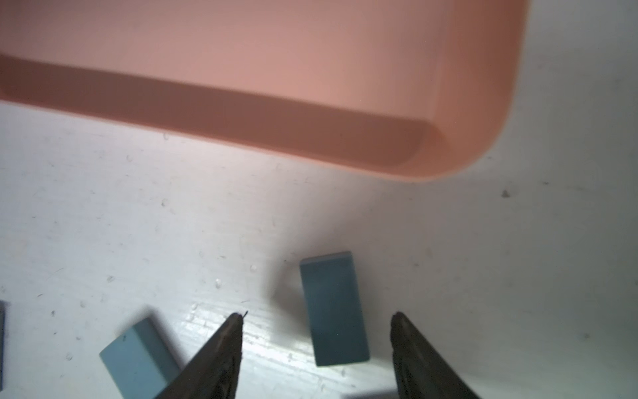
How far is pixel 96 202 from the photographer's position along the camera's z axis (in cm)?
12.3

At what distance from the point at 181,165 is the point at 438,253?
0.134 metres

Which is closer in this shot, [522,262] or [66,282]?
[522,262]

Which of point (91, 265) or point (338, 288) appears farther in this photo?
point (91, 265)

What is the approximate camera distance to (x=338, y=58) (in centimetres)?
10.7

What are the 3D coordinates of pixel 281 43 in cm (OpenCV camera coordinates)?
(-1.8, -7.0, 11.0)

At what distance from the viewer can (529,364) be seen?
101 mm

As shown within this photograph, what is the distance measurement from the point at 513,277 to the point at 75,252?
0.225 meters

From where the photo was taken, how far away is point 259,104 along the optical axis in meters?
0.111

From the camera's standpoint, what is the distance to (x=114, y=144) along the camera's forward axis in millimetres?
121

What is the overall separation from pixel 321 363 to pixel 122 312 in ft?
0.362

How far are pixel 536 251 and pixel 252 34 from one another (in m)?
0.164

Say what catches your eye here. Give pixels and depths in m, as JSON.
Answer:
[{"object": "blue-grey eraser", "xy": [333, 307], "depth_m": 0.102}]

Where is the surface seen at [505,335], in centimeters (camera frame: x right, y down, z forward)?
(8.7, 5.9, 10.2)

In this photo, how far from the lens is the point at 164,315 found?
0.119 m

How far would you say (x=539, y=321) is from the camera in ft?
0.330

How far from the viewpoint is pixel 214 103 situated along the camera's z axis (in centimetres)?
11.3
